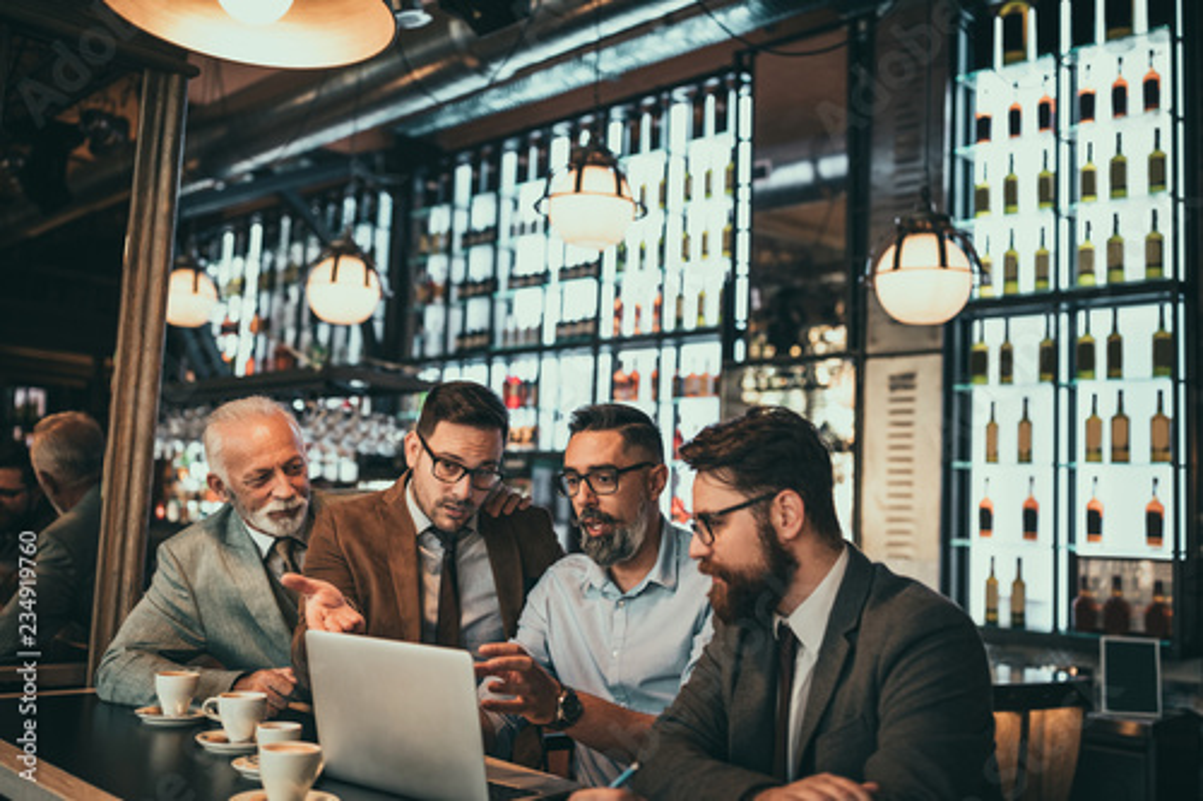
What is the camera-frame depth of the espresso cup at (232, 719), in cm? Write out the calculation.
Opposite edges: (203, 706), (268, 706)
True span parallel to the image plane ≈ 10.8 cm
Span in the image = 268 − 203 = 65 px
Focal length ≈ 1100 px
Depth = focal length × true span ÷ span in the image = 1100 × 10.8 ÷ 65 = 182.8 cm
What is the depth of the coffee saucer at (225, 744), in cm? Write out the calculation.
Opposite edges: (196, 742), (256, 742)
True span parallel to the image plane ≈ 9.8 cm
Span in the image = 256 − 196 = 60 px
Depth = focal length × true span ÷ span in the image = 1100 × 9.8 ÷ 60 = 179.7 cm
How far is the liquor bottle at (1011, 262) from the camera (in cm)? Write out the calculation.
Opposite edges: (1011, 230), (1011, 294)
True span parallel to the image plane ≈ 29.2 cm
Span in the image = 294 − 230 = 64 px
Depth = focal length × true span ÷ span in the image = 1100 × 29.2 ÷ 64 = 501.9 cm
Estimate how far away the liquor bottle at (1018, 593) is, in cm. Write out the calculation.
Opposite edges: (1017, 558), (1017, 628)
True span parallel to the image plane ≈ 30.8 cm
Span in the image = 628 − 558 = 70 px
Depth = focal length × true span ÷ span in the image = 1100 × 30.8 ÷ 70 = 484.0 cm
